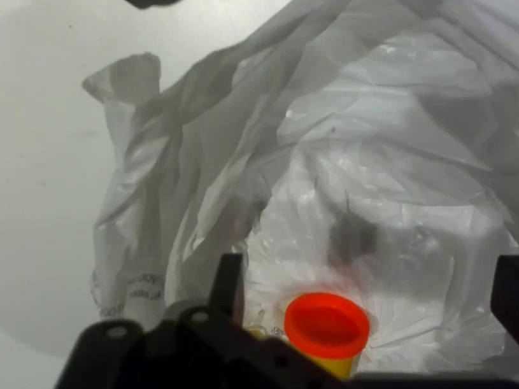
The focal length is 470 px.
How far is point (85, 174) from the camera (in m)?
0.30
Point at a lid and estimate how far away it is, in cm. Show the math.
Position in the image: (327, 325)
Edge pixels: (284, 323), (369, 328)
Apparent span = √((369 − 284)² + (328 − 323)²) = 85 px
Physical span ≈ 5.1 cm
Depth = focal length × physical span ÷ apparent span = 470 × 5.1 ÷ 85 = 28.2 cm
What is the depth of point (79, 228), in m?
0.32
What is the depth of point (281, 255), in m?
0.29
